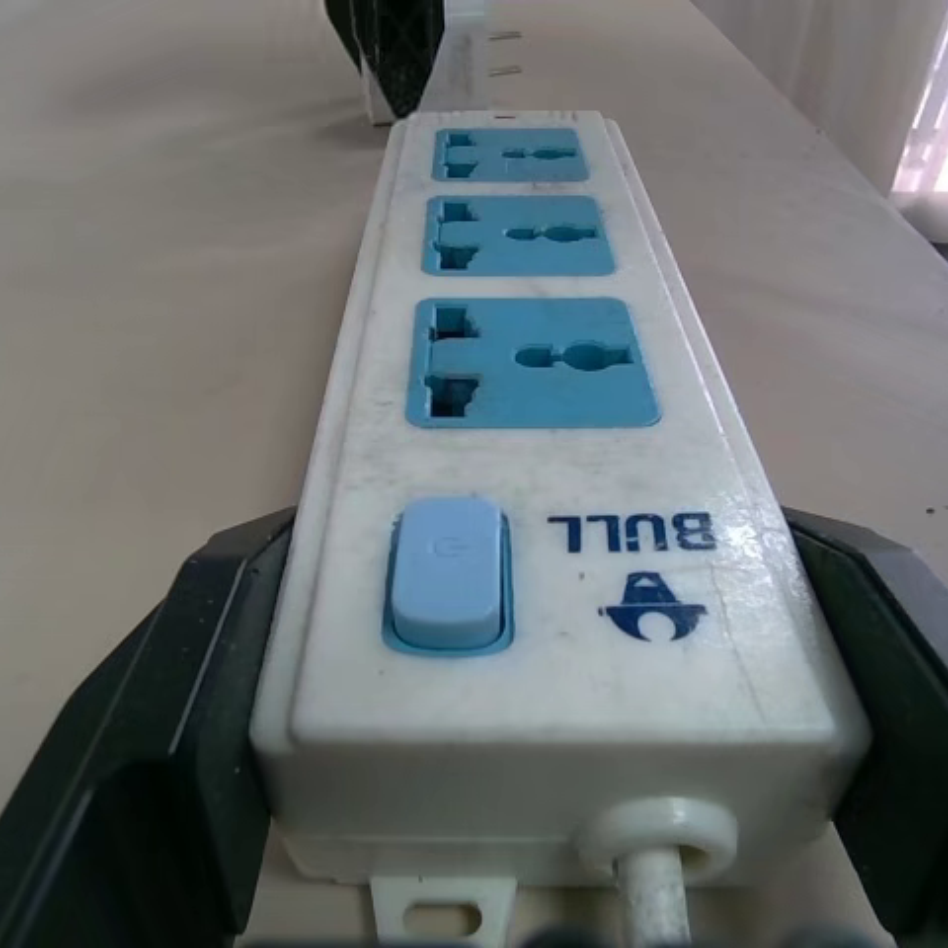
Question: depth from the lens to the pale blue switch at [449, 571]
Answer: 3.0 in

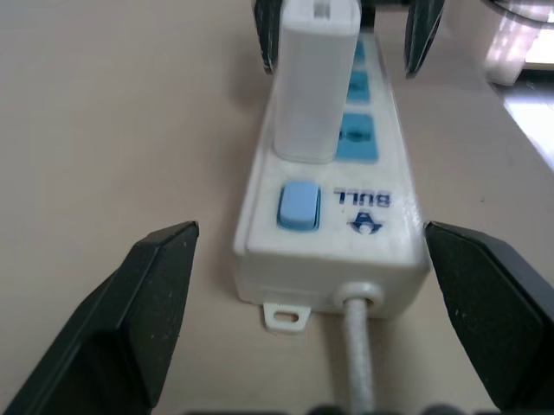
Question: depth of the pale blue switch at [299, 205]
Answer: 4.1 in

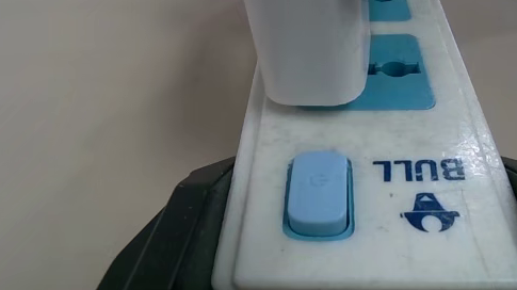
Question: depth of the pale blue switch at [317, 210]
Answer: 3.0 in

